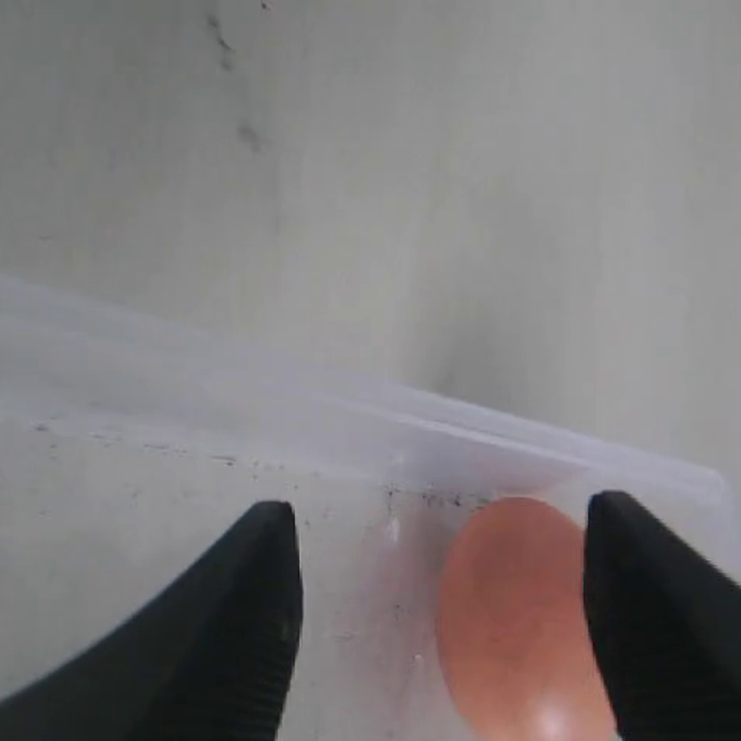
Robot, is the egg under 100 mm from your finger tips?
yes
